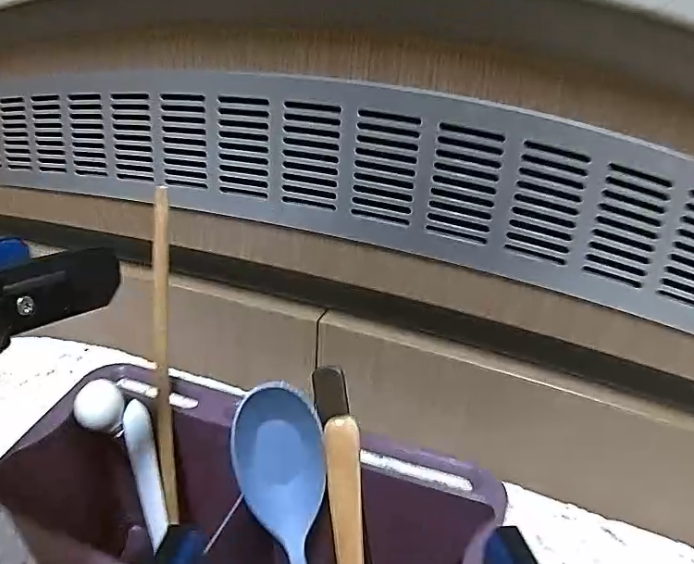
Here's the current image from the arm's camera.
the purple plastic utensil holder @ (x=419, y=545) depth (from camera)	207 millimetres.
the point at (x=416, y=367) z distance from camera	317 millimetres.
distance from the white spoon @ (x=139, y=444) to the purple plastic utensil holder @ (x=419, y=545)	120 millimetres.
